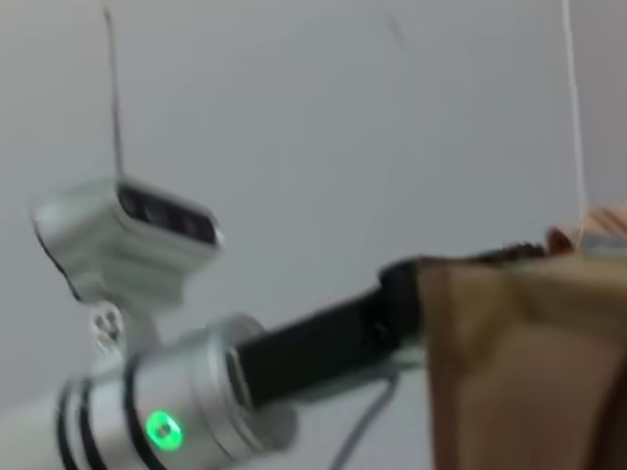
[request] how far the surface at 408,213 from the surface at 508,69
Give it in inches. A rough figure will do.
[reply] approx 6in
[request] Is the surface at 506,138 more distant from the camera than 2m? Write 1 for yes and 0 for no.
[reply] 0
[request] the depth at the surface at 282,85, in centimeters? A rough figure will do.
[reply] Depth: 82cm.
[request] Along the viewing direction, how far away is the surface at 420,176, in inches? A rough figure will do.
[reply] Roughly 34in.
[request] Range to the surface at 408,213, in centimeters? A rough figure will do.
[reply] That's 85cm.
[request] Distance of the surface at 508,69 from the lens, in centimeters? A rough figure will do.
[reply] 88cm or so.
